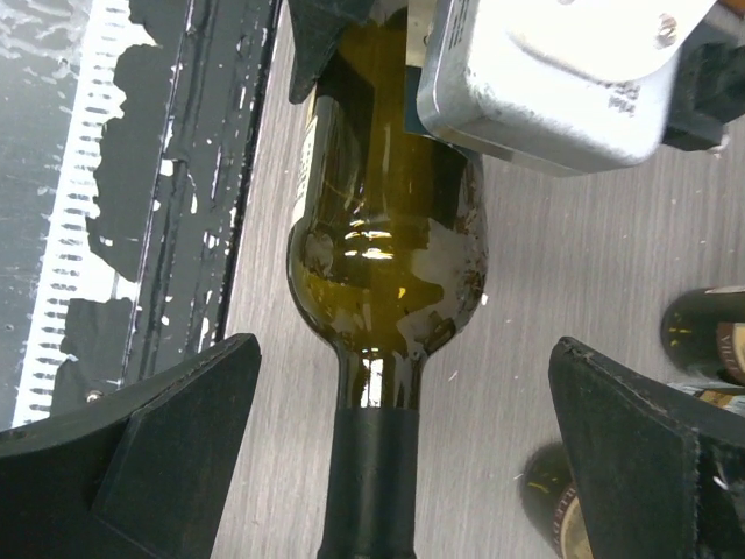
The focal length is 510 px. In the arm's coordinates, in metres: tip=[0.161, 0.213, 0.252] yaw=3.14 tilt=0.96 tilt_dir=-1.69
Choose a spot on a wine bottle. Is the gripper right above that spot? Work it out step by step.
Wine bottle: at (551, 503)
Spot straight below the gripper: (394, 345)
Offset right in the image ≈ 0.127 m
Offset up in the image ≈ -0.113 m
Image right, in the arm's axes = (cos(yaw), sin(yaw)) = (cos(3.14), sin(3.14)) = (-1.000, 0.002)
Image up, in the arm's axes = (-sin(yaw), cos(yaw)) = (-0.002, -1.000)
Move = offset right × image right + offset up × image up = 0.127 × (-1.000, 0.002) + (-0.113) × (-0.002, -1.000) = (-0.127, 0.113) m
New position = tip + move = (0.161, 0.213) + (-0.127, 0.113) = (0.034, 0.326) m
Length of the move = √((-0.127)² + 0.113²) = 0.170 m
Lined up (within 0.02 m)? 0.170 ≥ 0.02, so no
